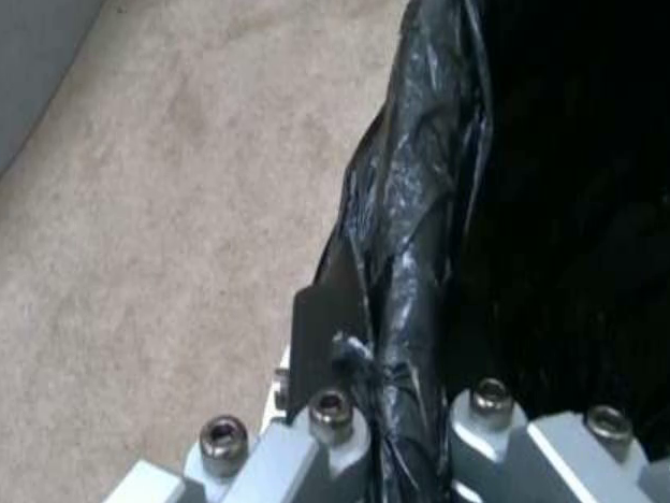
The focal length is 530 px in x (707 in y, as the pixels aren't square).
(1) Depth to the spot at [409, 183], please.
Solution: 12.9 centimetres.
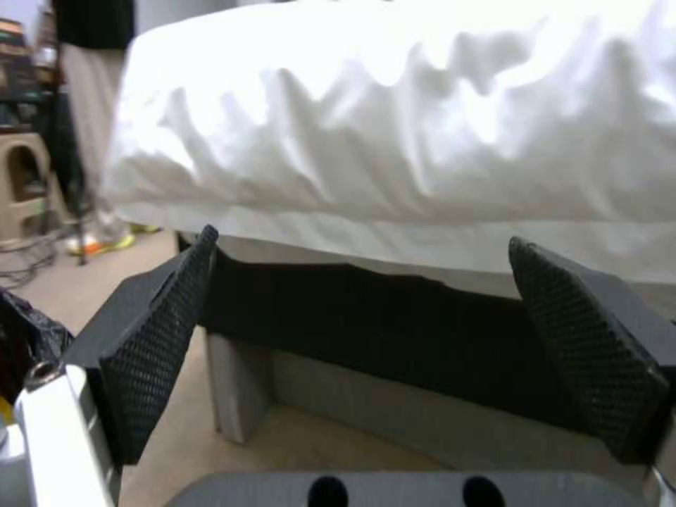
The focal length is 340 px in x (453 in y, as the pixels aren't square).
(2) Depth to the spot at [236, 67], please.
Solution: 37.1 centimetres.
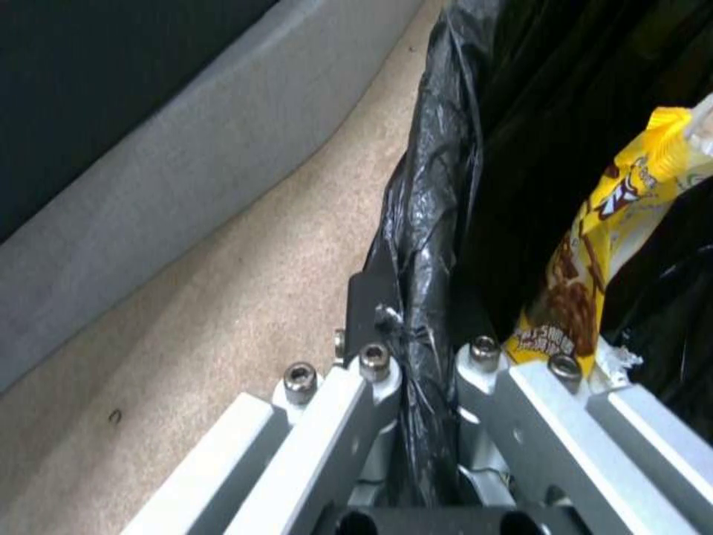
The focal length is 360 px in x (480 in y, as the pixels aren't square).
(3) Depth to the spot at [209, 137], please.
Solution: 46.2 centimetres.
